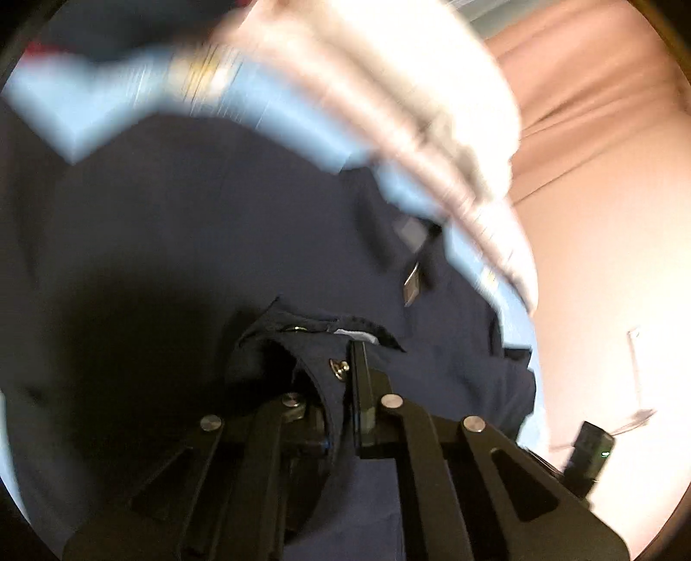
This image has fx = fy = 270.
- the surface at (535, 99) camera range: 69.8 cm
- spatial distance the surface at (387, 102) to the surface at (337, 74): 7.1 cm
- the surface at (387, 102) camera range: 26.8 cm
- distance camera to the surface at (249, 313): 12.3 cm
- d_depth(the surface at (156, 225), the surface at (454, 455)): 4.1 cm
